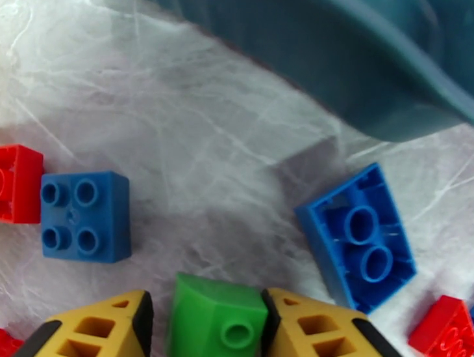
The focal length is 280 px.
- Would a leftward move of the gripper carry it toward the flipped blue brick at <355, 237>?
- Nope
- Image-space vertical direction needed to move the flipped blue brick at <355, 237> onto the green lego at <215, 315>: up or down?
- Down
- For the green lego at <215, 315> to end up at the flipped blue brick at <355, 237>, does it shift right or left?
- Right
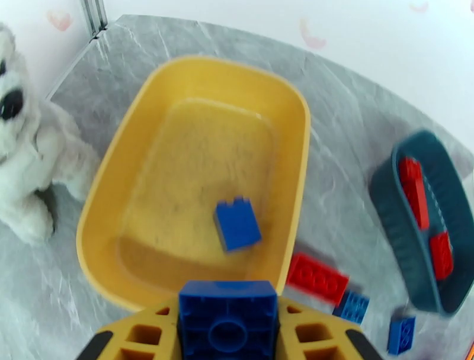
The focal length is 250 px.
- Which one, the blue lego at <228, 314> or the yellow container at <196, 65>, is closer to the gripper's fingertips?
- The blue lego
